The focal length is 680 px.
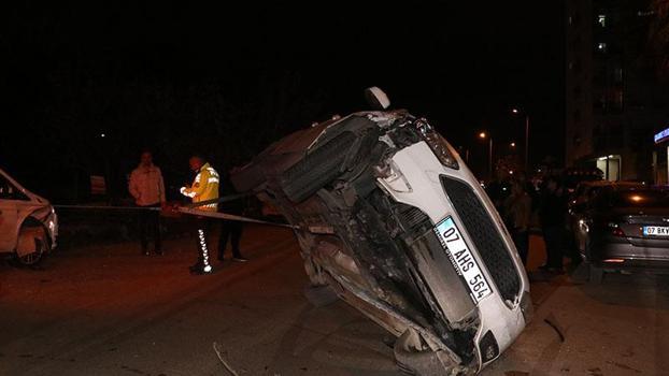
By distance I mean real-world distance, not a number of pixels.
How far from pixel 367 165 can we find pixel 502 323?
1.39 metres

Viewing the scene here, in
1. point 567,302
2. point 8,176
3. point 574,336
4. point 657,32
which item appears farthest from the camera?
point 657,32

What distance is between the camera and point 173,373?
5.04 meters

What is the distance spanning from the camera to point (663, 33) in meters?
13.3

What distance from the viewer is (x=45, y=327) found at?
6.34 meters

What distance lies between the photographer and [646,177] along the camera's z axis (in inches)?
1617

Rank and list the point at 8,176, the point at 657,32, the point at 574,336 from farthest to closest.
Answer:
the point at 657,32 > the point at 8,176 > the point at 574,336

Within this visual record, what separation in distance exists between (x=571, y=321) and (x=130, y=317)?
4.49 m

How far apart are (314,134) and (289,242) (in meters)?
9.62

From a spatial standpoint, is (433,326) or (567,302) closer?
(433,326)

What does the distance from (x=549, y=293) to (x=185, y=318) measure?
456 cm

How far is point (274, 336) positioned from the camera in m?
6.11

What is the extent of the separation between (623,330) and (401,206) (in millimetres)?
3618

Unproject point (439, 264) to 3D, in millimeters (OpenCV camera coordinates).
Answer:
(653, 479, 4215)

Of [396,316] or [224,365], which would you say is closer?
[396,316]

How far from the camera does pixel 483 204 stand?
4578 mm

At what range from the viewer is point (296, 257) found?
11.5 m

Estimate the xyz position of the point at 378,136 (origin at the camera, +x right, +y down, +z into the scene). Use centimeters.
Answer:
(27, -31, 416)

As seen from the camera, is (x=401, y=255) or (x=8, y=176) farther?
(x=8, y=176)

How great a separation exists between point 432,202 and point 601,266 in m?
5.42

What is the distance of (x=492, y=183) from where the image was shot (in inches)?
436

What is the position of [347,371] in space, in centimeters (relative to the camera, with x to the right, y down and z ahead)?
(10, 142, 523)

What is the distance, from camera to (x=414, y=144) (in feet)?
14.0
